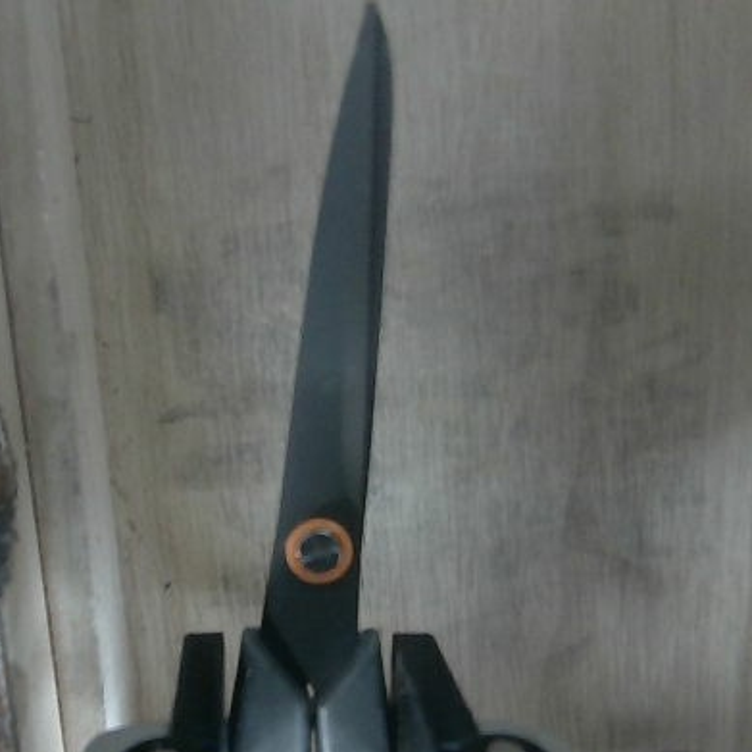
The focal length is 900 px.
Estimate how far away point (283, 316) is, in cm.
21.1
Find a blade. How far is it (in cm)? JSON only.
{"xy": [306, 620], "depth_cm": 14.1}
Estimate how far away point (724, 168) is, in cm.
20.6
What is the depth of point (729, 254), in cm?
20.9
